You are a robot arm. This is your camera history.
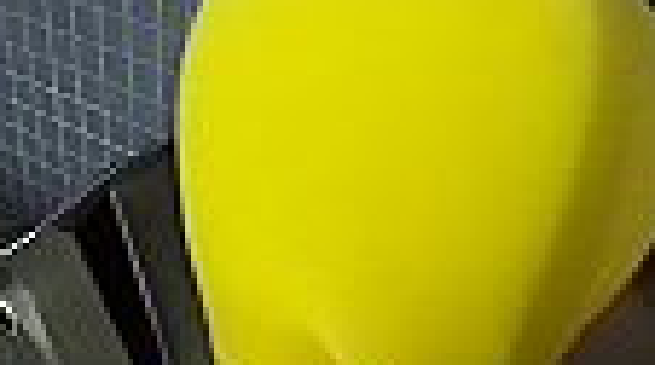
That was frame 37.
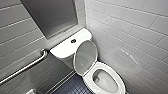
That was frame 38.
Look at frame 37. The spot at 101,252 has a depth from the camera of 453 millimeters.
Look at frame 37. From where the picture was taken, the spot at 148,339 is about 461 millimeters away.
